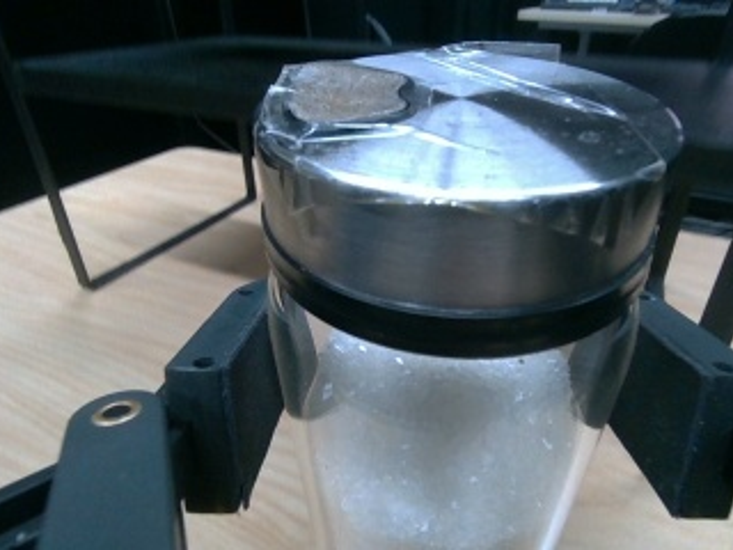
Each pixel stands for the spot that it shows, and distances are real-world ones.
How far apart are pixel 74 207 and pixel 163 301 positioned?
0.247m

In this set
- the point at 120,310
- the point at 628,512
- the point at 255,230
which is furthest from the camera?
the point at 255,230

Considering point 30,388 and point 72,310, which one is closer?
point 30,388

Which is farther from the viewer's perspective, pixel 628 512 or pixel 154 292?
pixel 154 292

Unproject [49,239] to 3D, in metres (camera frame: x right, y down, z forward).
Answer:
(-0.300, -0.034, 0.488)

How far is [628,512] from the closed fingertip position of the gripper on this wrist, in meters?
0.180

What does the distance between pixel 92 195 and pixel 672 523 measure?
0.613 m

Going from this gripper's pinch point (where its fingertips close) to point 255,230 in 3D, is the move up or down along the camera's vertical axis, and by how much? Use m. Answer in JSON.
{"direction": "up", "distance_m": 0.050}

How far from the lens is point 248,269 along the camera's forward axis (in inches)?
16.77

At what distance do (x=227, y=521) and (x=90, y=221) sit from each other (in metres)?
0.400

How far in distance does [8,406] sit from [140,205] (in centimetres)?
30.1

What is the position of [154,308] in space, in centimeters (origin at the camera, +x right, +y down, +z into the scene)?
(-15.7, 2.5, 38.1)

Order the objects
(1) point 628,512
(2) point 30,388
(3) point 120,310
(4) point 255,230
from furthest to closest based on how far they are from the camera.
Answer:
(4) point 255,230, (3) point 120,310, (2) point 30,388, (1) point 628,512

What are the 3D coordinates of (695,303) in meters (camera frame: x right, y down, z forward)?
(0.242, 0.021, 0.352)

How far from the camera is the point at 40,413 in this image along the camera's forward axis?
29.3 cm

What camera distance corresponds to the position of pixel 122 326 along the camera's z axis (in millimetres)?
364

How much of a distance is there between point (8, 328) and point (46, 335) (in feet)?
0.111

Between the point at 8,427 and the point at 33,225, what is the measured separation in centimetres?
29.9

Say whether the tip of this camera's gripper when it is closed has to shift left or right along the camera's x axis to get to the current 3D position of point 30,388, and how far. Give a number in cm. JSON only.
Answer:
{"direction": "left", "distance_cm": 21.8}

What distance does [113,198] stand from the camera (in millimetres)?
575

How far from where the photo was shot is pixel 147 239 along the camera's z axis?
0.482 m

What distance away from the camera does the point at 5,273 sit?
43.4 cm

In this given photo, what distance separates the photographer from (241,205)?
1.776 feet

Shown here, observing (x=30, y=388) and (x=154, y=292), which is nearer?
(x=30, y=388)

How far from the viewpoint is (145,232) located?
49.5cm

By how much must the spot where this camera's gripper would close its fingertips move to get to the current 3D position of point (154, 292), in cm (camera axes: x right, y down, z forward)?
(-18.1, 0.7, 28.8)

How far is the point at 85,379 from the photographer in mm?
317
